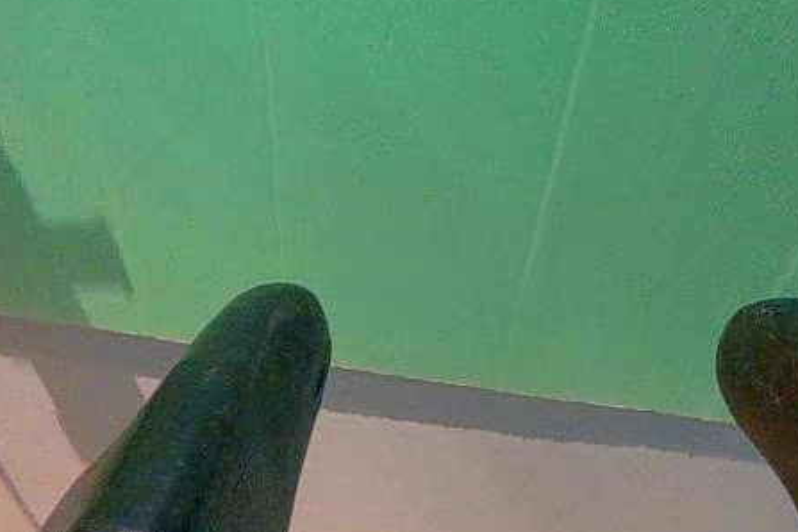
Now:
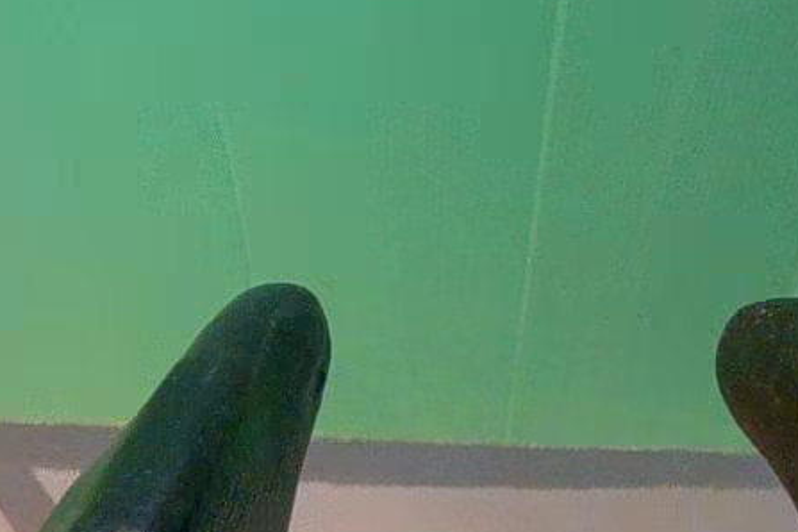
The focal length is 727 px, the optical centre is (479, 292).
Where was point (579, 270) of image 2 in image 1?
[586, 232]
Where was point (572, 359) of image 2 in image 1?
[570, 316]
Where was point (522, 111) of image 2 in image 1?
[549, 76]
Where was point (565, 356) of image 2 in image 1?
[564, 312]
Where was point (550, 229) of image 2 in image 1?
[563, 191]
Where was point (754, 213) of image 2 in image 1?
[757, 194]
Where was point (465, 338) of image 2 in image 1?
[471, 286]
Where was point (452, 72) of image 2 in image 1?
[487, 32]
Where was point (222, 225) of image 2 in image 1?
[253, 157]
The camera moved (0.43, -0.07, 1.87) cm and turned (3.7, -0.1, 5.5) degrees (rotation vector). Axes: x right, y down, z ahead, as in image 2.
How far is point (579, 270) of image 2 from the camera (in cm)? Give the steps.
Match in image 1: (586, 232)
Lens distortion: small
Without the rotation = (586, 232) rotated by (-3.7, 0.1, -5.5) degrees = (583, 269)
Parallax in x = 583 − 579 = 4 px, too small to triangulate
Depth ≈ 32.1 cm
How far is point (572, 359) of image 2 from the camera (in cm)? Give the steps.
Match in image 1: (570, 316)
Lens distortion: small
Without the rotation = (570, 316) rotated by (-3.7, 0.1, -5.5) degrees = (576, 354)
Parallax in y = 354 − 359 = -5 px, too small to triangulate
Depth ≈ 35.6 cm
